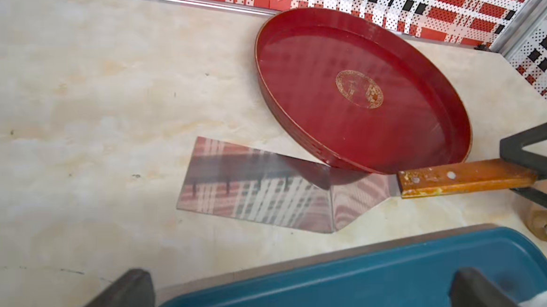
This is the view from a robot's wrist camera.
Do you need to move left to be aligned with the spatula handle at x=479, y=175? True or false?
false

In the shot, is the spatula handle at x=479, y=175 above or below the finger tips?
above

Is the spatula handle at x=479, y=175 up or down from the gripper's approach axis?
down

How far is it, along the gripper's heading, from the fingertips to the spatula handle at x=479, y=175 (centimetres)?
roughly 15.6 centimeters

